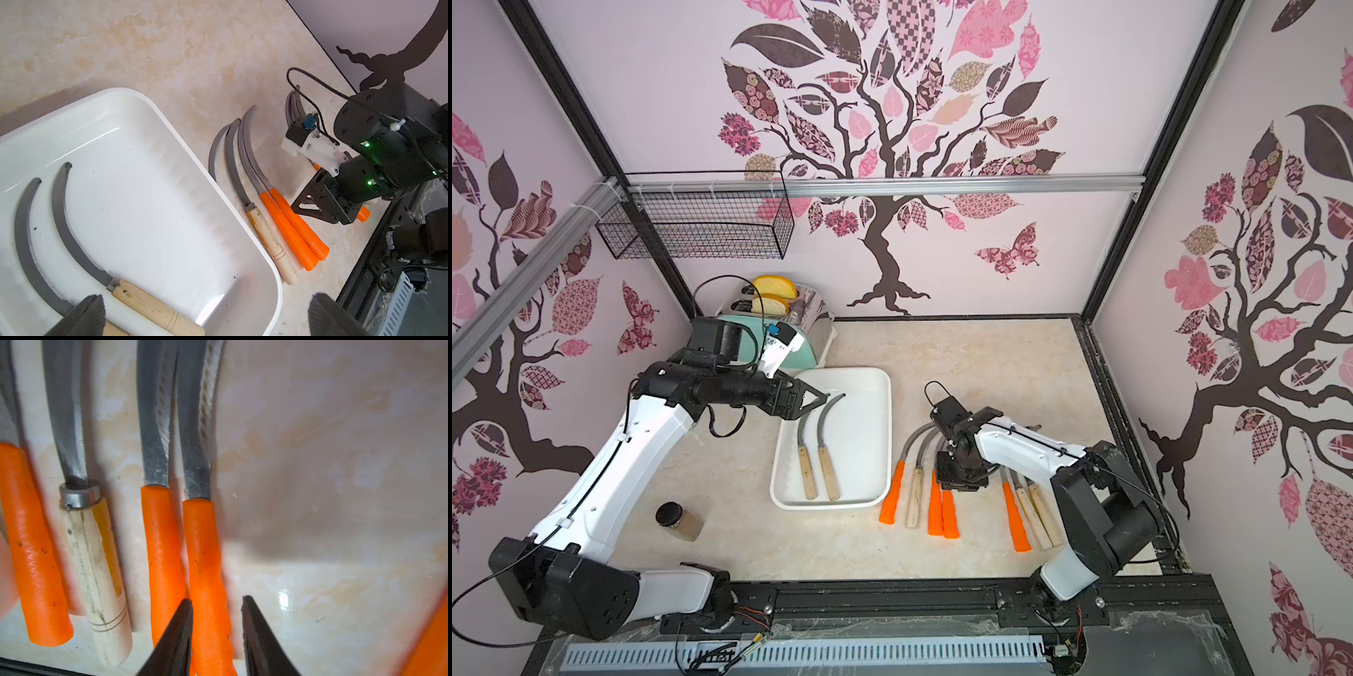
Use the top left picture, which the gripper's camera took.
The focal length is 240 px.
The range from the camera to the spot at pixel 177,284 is 12.8 inches.
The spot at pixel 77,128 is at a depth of 11.5 inches.
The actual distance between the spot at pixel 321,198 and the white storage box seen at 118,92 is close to 12.0 inches.
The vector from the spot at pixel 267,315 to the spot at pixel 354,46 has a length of 27.3 inches.
